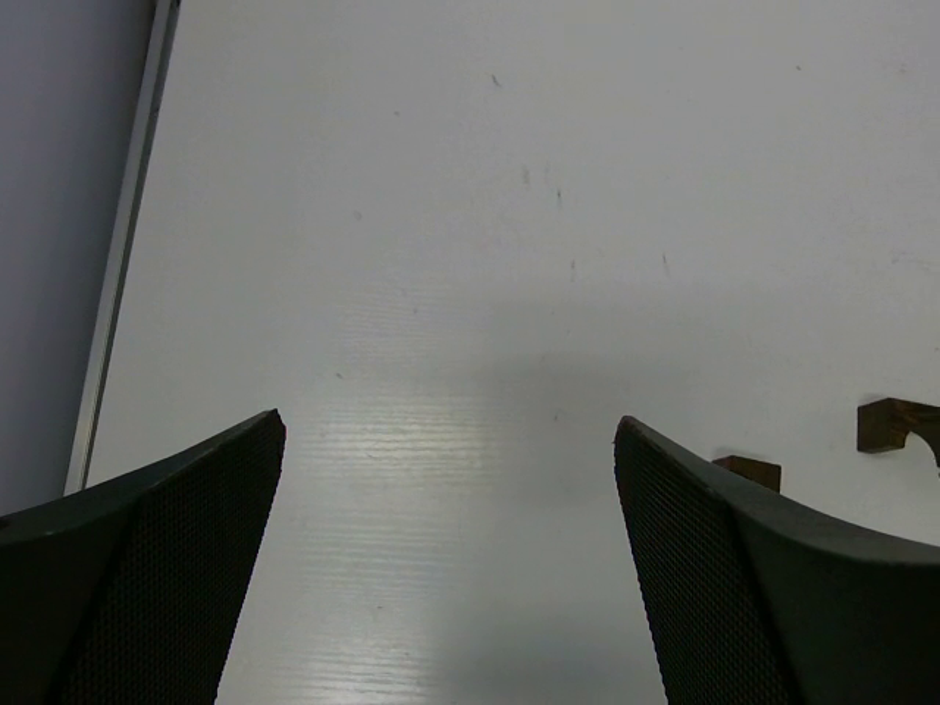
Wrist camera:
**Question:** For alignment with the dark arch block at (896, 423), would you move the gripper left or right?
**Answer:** right

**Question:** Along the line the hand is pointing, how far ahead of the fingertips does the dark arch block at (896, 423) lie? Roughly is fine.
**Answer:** 10 centimetres

